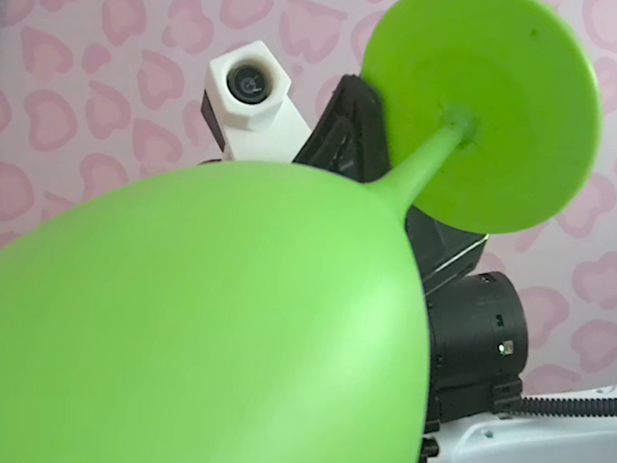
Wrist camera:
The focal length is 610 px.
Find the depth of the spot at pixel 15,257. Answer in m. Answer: About 0.088m.
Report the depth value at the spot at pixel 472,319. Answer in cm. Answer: About 31.4cm.
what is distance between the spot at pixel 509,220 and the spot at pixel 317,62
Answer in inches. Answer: About 22.4in.
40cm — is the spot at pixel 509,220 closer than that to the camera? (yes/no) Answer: Yes.
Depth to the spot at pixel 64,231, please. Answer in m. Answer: About 0.093m.
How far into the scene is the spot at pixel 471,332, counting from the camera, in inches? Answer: About 12.3in.
